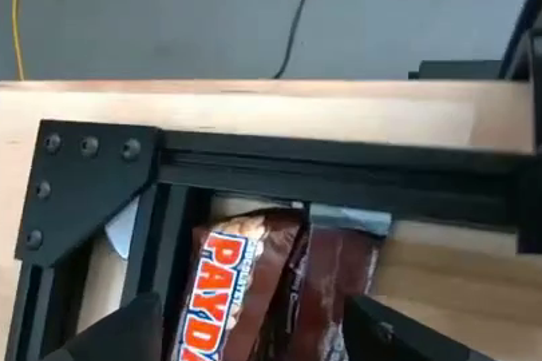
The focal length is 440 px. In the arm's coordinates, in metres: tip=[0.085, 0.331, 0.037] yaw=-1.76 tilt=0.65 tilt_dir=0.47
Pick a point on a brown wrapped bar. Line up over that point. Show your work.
Brown wrapped bar: at (325, 324)
Going straight down, the gripper lands at: (294, 313)
Gap right in the image ≈ 0.010 m
Gap up in the image ≈ -0.003 m
Image right, in the arm's axes = (cos(yaw), sin(yaw)) = (cos(-1.76), sin(-1.76)) = (-0.188, -0.982)
Image up, in the arm's axes = (-sin(yaw), cos(yaw)) = (0.982, -0.188)
Move = gap right × image right + gap up × image up = 0.010 × (-0.188, -0.982) + (-0.003) × (0.982, -0.188) = (-0.005, -0.009) m
Goal = tip + move = (0.085, 0.331) + (-0.005, -0.009) = (0.080, 0.322) m
Length of the move = √((-0.005)² + (-0.009)²) = 0.010 m
Lined up already (within 0.02 m)? 0.010 < 0.02, so yes
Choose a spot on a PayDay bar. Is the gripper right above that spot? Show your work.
PayDay bar: at (213, 332)
Going straight down, the gripper lands at: (294, 313)
Gap right in the image ≈ -0.024 m
Gap up in the image ≈ -0.007 m
Image right, in the arm's axes = (cos(yaw), sin(yaw)) = (cos(-1.76), sin(-1.76)) = (-0.188, -0.982)
Image up, in the arm's axes = (-sin(yaw), cos(yaw)) = (0.982, -0.188)
Move = gap right × image right + gap up × image up = -0.024 × (-0.188, -0.982) + (-0.007) × (0.982, -0.188) = (-0.002, 0.025) m
Goal = tip + move = (0.085, 0.331) + (-0.002, 0.025) = (0.083, 0.356) m
Length of the move = √((-0.002)² + 0.025²) = 0.025 m
Lined up (within 0.02 m)? 0.025 ≥ 0.02, so no
